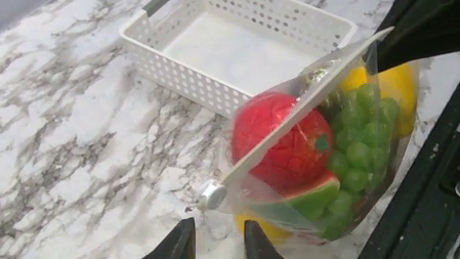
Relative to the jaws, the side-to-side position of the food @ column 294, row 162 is 1.7 in to the right.
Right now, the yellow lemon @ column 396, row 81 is 8.5 in from the gripper tips.
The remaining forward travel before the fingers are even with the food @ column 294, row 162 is 3.7 in.
